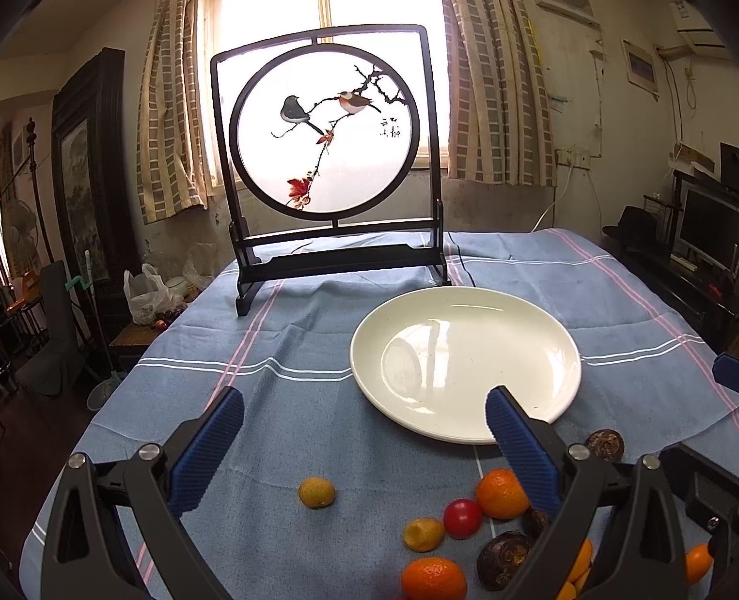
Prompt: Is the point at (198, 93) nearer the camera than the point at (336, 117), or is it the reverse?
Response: The point at (336, 117)

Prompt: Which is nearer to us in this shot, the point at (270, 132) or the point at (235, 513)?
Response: The point at (235, 513)

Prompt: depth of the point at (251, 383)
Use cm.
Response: 31.3 centimetres

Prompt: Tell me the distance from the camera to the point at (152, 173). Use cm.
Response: 83.9 centimetres

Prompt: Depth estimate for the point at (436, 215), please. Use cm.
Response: 46.7 centimetres

